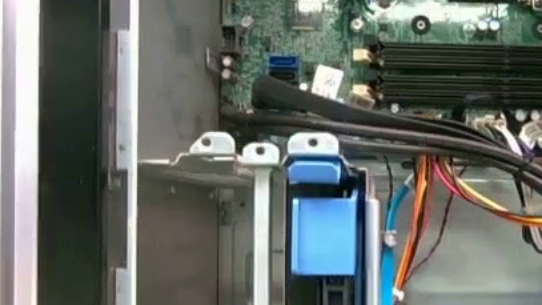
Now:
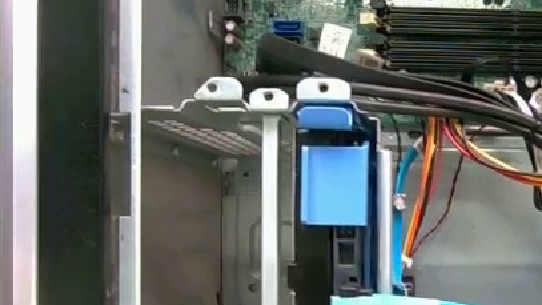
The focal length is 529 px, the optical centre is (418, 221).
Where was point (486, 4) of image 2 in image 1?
[478, 39]
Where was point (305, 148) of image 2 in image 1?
[295, 201]
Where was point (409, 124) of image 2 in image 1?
[402, 156]
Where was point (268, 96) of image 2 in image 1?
[260, 151]
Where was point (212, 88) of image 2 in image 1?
[206, 143]
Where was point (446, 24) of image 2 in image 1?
[438, 59]
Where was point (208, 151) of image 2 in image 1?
[204, 184]
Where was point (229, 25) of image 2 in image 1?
[226, 61]
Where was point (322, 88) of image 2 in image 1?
[312, 143]
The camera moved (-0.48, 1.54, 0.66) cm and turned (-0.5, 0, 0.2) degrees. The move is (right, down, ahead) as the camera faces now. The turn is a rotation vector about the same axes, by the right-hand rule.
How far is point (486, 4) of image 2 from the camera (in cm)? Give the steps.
Same point in image 1: (478, 39)
Lens distortion: small
Corrected for the turn = (478, 39) rotated by (0.5, 0, -0.2) degrees = (478, 34)
Disparity in y = 34 − 4 = 30 px
Pixels from centre = 34 − 221 = -187 px
Depth = (focal length × move down − pixels from centre × move ahead) ÷ disparity = (529 × 1.54 − (-187) × 0.66) ÷ 30 = (814.66 − (-123.42)) ÷ 30 = 938.08 ÷ 30 = 31.3 cm
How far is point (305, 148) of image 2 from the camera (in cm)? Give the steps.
Same point in image 1: (295, 201)
Lens distortion: small
Corrected for the turn = (295, 201) rotated by (0.5, 0, -0.2) degrees = (295, 197)
Disparity in y = 197 − 148 = 49 px
Pixels from centre = 197 − 221 = -24 px
Depth = (focal length × move down − pixels from centre × move ahead) ÷ disparity = (529 × 1.54 − (-24) × 0.66) ÷ 49 = (814.66 − (-15.84)) ÷ 49 = 830.5 ÷ 49 = 16.9 cm
